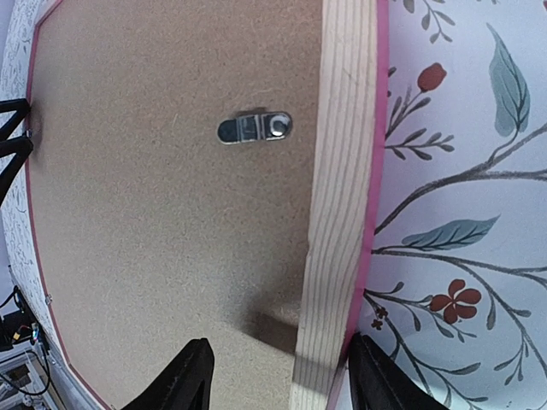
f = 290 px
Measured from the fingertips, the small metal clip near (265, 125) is 7.7 cm away.
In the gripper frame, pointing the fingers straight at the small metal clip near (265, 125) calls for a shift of 0.4 cm to the left and 7.1 cm up.
